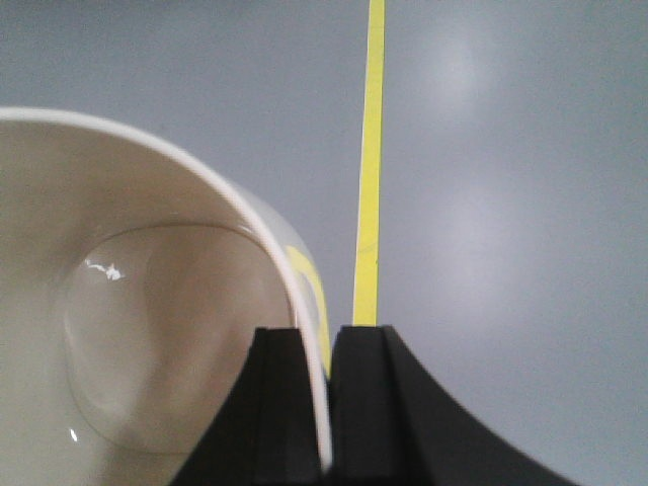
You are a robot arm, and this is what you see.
Between the white bin at (x=132, y=333) and the spot at pixel (x=409, y=237), the distance is 1.150 m.
From the spot at pixel (x=153, y=441) to the spot at pixel (x=368, y=465) it is 0.139 m.
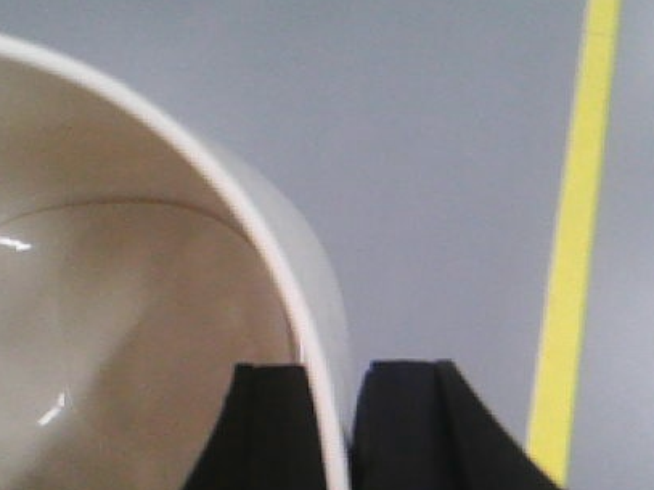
Between the spot at pixel (x=285, y=281) and the white bin at (x=40, y=376), the distance is 0.115 m.
From the spot at pixel (x=441, y=241) to the spot at pixel (x=237, y=58) it is 0.564 m.
